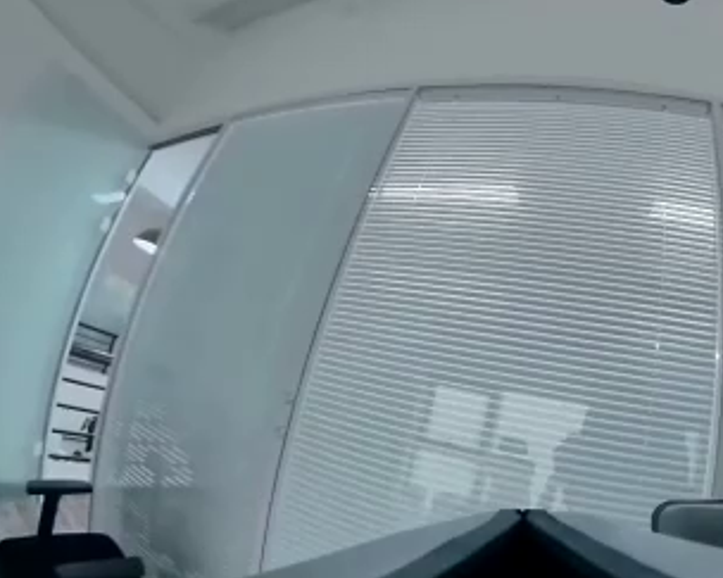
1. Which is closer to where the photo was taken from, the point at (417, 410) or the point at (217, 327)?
point at (417, 410)
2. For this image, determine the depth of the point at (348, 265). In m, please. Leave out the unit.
1.176
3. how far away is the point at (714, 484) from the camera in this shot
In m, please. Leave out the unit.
0.431
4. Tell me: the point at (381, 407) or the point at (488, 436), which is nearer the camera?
point at (488, 436)
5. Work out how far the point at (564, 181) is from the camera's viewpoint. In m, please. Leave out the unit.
0.924
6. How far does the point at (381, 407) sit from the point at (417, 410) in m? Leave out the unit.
0.101
